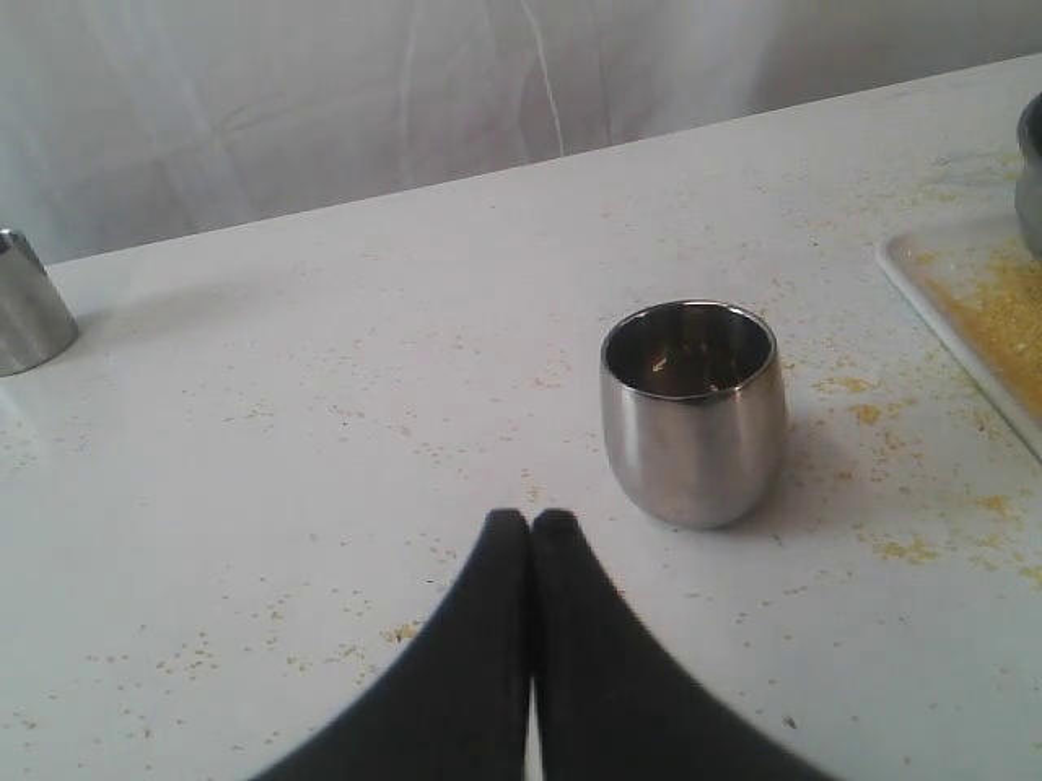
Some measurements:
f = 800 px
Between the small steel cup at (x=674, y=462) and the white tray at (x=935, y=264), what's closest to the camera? The small steel cup
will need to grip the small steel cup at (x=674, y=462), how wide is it ~0.069 metres
